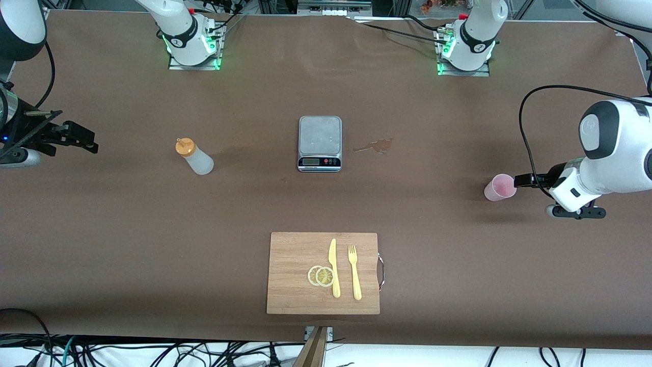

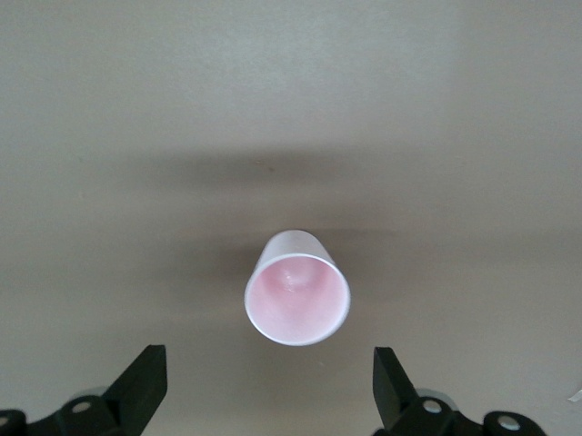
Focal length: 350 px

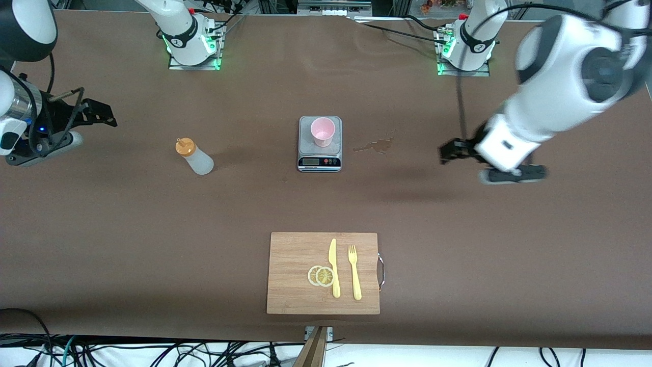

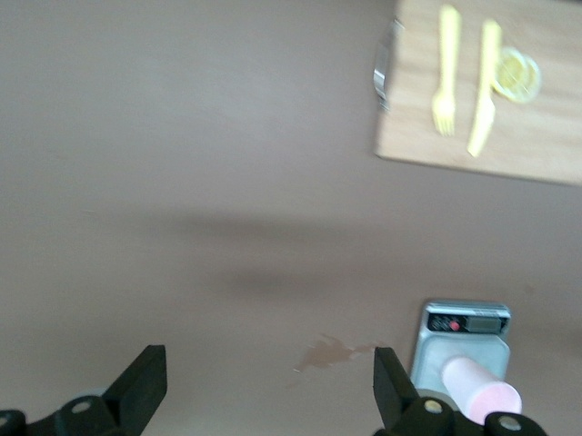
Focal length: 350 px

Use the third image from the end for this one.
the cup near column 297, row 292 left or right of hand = Right.
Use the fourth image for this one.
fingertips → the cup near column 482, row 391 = 41.4 cm.
